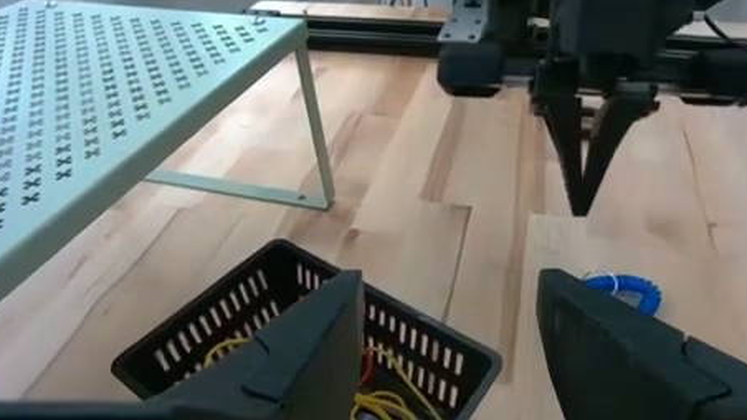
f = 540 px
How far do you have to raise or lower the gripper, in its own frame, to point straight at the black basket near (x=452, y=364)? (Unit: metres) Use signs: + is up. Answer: -0.115
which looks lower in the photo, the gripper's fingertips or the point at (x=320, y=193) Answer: the gripper's fingertips
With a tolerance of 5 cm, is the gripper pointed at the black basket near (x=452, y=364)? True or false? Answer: false
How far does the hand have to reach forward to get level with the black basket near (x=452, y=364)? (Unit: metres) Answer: 0.125
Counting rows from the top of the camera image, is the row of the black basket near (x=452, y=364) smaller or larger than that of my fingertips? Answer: larger
